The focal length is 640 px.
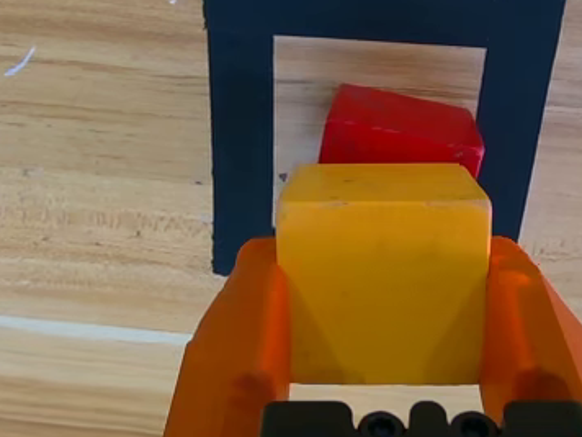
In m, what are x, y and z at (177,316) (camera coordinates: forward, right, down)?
(0.237, -0.041, 0.036)

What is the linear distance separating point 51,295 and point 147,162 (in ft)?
0.22

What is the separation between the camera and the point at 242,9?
18.8cm

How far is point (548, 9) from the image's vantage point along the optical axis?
17.4cm

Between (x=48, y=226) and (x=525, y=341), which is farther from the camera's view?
(x=48, y=226)

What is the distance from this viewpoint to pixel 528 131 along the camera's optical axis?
189 millimetres

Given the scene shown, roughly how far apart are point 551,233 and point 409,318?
0.10 metres

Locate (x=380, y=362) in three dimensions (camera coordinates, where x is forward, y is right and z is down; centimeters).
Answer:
(12.4, 1.8, 2.8)

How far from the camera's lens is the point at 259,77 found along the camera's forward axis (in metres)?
0.20

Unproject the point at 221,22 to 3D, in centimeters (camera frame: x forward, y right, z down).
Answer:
(19.1, -2.0, -5.7)

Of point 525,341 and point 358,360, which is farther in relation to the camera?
point 358,360

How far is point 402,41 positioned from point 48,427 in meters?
0.21

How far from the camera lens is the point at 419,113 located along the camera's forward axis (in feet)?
0.57

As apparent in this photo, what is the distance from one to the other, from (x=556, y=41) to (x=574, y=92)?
1.6 cm

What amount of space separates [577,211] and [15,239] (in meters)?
0.19

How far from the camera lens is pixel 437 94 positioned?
18.9 centimetres

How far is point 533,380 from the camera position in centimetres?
9.5

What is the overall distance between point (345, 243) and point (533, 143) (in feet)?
0.33

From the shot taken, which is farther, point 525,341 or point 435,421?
point 525,341

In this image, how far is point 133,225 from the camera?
0.736 feet

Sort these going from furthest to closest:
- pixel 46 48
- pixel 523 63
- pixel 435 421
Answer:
pixel 46 48 → pixel 523 63 → pixel 435 421

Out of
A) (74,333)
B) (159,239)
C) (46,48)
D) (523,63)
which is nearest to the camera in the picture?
(523,63)

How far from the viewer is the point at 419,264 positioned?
0.12 meters
